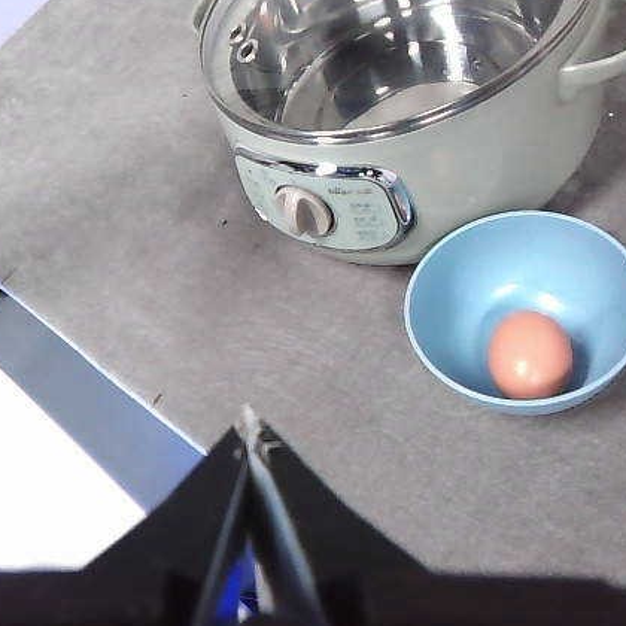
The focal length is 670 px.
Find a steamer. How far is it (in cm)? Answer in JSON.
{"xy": [449, 151], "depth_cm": 35.6}
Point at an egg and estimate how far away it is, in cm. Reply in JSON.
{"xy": [531, 352], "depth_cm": 36.1}
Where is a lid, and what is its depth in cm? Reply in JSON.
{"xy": [397, 32], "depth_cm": 48.7}
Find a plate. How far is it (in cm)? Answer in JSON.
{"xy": [464, 291], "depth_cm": 40.7}
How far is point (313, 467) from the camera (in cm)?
41.2
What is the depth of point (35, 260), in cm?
60.5
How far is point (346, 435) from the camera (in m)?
0.41
